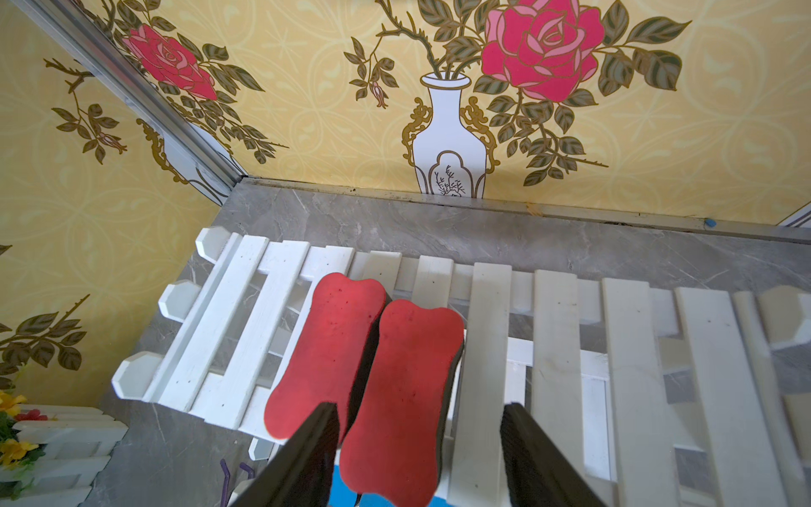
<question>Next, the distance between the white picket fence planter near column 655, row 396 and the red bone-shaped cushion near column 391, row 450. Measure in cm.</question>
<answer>10.7 cm</answer>
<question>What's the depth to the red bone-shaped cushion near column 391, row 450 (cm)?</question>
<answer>10.5 cm</answer>
